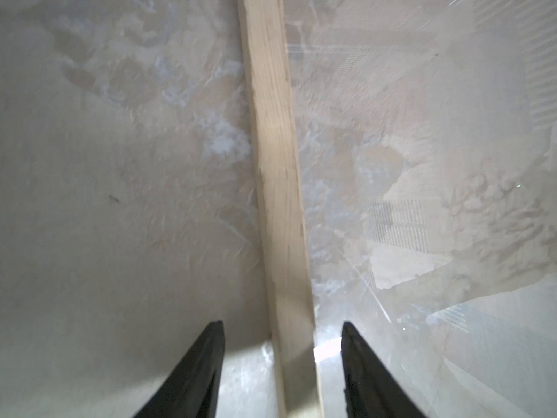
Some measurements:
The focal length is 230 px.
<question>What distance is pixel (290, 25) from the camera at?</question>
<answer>About 10.9 cm.</answer>
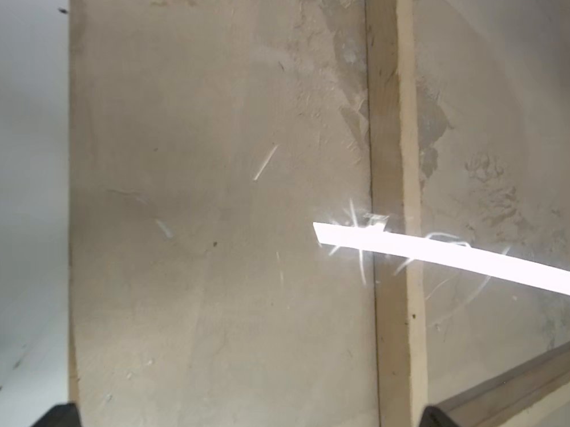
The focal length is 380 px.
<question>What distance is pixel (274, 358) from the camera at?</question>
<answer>About 17.5 cm.</answer>
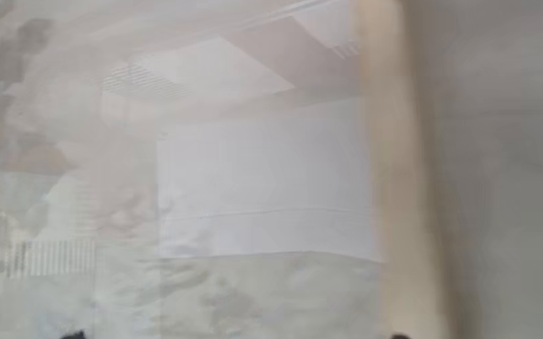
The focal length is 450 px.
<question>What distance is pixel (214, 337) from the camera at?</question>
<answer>About 18.7 cm.</answer>
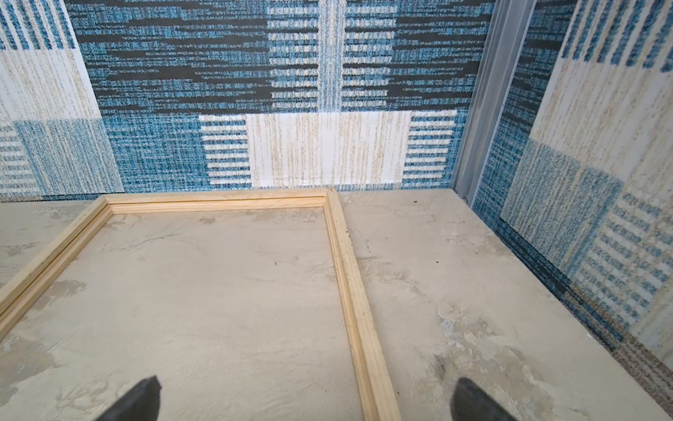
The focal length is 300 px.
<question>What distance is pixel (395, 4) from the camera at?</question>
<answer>About 41.7 cm.</answer>
